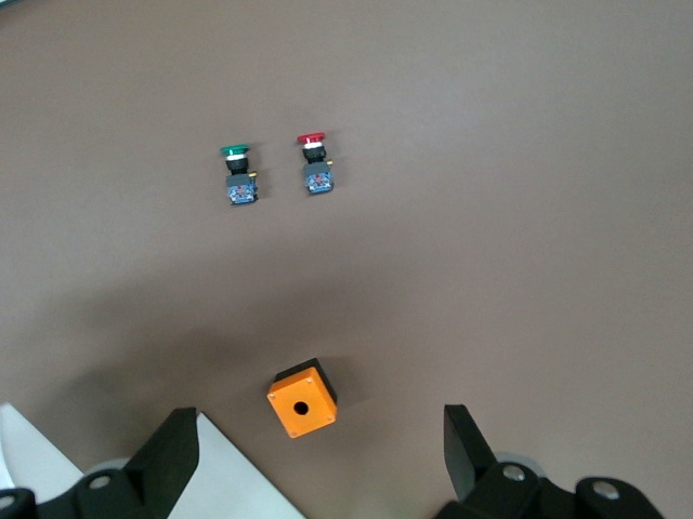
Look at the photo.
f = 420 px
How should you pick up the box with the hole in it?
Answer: Grip it gently by opposite sides.
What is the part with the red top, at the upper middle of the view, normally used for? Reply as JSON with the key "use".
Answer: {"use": "a push button pressed to control a machine or circuit"}
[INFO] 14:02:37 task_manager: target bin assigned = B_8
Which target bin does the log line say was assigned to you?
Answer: The assigned target bin is B_8.
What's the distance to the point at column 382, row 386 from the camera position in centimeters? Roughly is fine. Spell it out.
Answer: sixty-five centimetres
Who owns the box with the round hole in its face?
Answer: I can't tell who owns it from the photo.
